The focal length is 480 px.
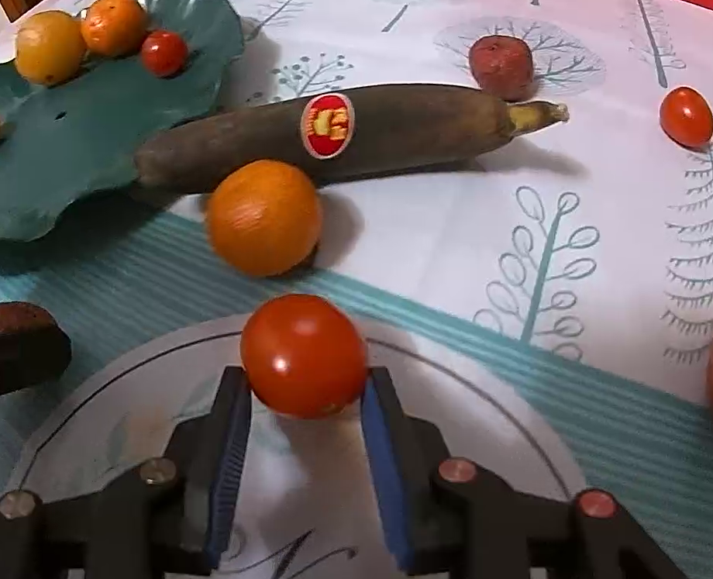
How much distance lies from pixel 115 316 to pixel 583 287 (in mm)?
173

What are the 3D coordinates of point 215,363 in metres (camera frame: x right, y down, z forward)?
(-0.047, 0.025, 0.151)

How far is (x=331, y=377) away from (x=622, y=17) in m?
0.318

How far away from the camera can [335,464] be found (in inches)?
5.21

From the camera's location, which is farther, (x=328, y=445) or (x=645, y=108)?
(x=645, y=108)

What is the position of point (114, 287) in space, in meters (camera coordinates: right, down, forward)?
(-0.095, 0.000, 0.170)

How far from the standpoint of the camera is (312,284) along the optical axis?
0.165m

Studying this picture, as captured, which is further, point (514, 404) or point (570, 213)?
point (570, 213)

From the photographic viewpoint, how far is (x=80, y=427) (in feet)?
0.462

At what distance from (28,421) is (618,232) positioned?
0.237m

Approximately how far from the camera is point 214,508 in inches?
2.87

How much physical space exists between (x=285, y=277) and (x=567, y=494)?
0.119 m

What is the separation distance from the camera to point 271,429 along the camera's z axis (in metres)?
0.139

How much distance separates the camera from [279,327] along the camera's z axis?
0.115 metres

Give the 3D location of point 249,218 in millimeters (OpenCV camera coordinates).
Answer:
(-33, -22, 143)

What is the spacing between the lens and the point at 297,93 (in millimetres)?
224

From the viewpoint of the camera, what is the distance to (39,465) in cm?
13.3

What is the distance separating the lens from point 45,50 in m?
0.228

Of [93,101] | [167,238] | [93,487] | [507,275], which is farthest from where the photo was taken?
[93,101]

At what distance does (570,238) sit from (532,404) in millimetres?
67

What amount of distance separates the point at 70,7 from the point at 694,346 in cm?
56.8

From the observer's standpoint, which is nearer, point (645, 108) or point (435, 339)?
point (435, 339)

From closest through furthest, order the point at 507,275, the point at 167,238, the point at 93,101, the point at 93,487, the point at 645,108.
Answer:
1. the point at 93,487
2. the point at 507,275
3. the point at 167,238
4. the point at 645,108
5. the point at 93,101
